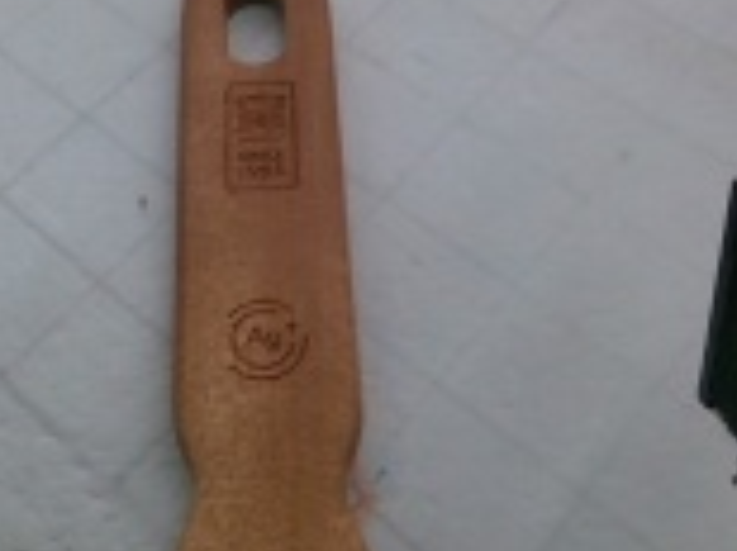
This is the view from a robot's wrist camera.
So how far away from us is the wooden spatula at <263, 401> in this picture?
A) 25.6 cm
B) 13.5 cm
B)

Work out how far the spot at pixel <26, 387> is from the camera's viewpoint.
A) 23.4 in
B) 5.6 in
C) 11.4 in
B)

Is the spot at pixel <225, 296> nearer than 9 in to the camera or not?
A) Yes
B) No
A)

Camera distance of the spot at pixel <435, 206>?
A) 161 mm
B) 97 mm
A)

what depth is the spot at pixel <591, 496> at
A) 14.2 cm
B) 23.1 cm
A)

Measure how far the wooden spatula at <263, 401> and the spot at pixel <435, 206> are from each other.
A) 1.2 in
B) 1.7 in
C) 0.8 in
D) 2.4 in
B)

